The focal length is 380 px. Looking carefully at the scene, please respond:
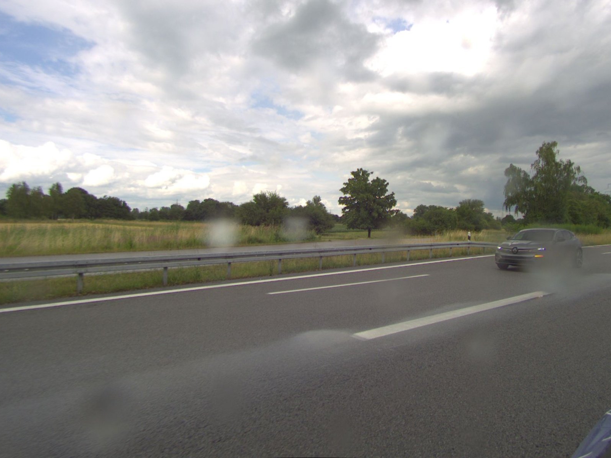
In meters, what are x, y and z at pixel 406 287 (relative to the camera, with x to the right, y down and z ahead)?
(2.48, 1.39, 9.26)

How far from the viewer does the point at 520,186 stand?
73.7m

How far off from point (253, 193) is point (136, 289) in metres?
54.2

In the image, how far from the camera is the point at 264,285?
9712mm

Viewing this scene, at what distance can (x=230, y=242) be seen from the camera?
924 inches

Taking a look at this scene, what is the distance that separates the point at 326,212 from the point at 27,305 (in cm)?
6506

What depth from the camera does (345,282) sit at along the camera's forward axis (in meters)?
10.3

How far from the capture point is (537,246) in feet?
41.8

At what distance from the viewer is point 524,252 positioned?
1288cm

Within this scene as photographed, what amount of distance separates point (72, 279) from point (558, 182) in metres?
84.2

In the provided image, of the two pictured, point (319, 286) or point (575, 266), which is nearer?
point (319, 286)

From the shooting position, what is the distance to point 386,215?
5134 cm

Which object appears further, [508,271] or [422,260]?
[422,260]

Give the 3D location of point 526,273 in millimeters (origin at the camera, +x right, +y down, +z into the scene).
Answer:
(7110, 1358, 12029)

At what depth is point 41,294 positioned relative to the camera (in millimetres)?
8695

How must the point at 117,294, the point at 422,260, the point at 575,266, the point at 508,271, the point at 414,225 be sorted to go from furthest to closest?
1. the point at 414,225
2. the point at 422,260
3. the point at 575,266
4. the point at 508,271
5. the point at 117,294

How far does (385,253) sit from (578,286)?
27.7 ft

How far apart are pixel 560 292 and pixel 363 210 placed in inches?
1644

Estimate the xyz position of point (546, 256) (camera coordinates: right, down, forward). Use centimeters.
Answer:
(810, 89, 1256)

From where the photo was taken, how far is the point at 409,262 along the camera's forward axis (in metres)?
16.2

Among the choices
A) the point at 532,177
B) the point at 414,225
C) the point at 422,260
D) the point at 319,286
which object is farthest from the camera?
the point at 532,177

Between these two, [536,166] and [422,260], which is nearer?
[422,260]

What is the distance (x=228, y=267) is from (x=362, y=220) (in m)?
37.9
